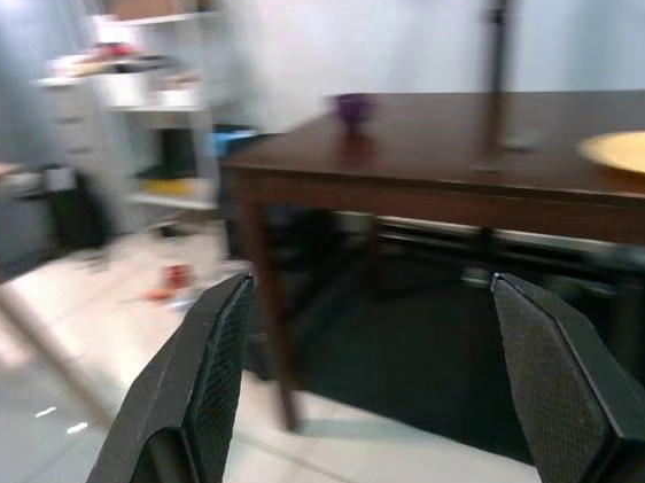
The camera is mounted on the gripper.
Prompt: Say the depth of the purple cup at (x=352, y=106). Reply in plain English.
Response: It's 90.0 cm away.

Prompt: I want the one farther from the camera, the point at (x=183, y=332) or the point at (x=324, y=428). Reply in plain English.
Response: The point at (x=324, y=428), it's more distant.

Prompt: What depth does the camera see the point at (x=604, y=434) at? Reply in plain English.
Response: 6.7 cm, roughly.

Prompt: Which one is closer to the lens, the point at (x=560, y=450) or the point at (x=270, y=443), in this image? Reply in plain English.
Response: The point at (x=560, y=450) is closest.

Prompt: If I'm looking through this camera, how far away is the point at (x=569, y=335)? Reply in plain English.
Response: It's about 7.9 cm away.

Prompt: What's the depth of the point at (x=591, y=480) in this frame? Reply in plain English.
Response: 7.2 cm from the camera.

Prompt: Between the purple cup at (x=352, y=106) and the point at (x=270, y=443), how far is it? Reply in plain English.
Response: Somewhere around 73.5 cm.

Prompt: Measure the point at (x=560, y=450) to the point at (x=604, y=434), straight line. Reply in plain English.
Response: Roughly 1.5 cm.

